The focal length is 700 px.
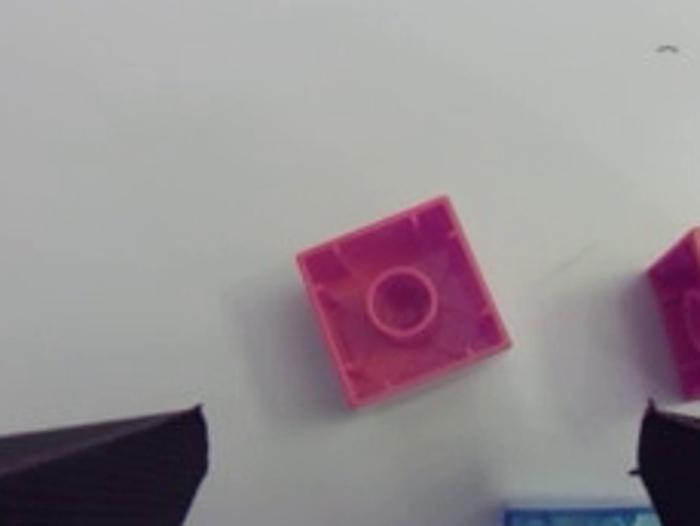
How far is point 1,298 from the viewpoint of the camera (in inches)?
6.57

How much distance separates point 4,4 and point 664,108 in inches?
7.72

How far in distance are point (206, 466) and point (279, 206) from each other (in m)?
0.07

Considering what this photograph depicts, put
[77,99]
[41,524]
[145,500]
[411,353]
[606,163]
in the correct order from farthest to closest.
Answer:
[77,99] → [606,163] → [411,353] → [145,500] → [41,524]

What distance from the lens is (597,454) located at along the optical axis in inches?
5.35

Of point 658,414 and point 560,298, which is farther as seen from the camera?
point 560,298

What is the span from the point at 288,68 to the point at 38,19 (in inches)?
3.39

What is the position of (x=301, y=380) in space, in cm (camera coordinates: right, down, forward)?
(-1.1, 2.5, 15.0)

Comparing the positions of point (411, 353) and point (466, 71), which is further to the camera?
point (466, 71)

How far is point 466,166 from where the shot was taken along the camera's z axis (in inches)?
6.10

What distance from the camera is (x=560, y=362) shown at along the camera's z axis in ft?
0.47

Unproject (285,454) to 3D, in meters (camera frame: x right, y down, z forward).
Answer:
(-0.014, 0.041, 0.147)

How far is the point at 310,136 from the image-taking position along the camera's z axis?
6.41 inches

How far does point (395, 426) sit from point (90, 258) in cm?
8.5

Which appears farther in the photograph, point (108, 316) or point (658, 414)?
point (108, 316)

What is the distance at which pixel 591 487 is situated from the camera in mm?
135

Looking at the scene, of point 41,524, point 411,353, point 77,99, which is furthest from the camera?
point 77,99

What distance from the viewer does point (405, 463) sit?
5.59 inches

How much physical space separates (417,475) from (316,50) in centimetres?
10.4

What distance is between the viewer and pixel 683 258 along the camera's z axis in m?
0.12

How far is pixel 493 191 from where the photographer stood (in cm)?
15.2

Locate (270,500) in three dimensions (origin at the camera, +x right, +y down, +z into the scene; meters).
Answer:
(-0.018, 0.051, 0.145)
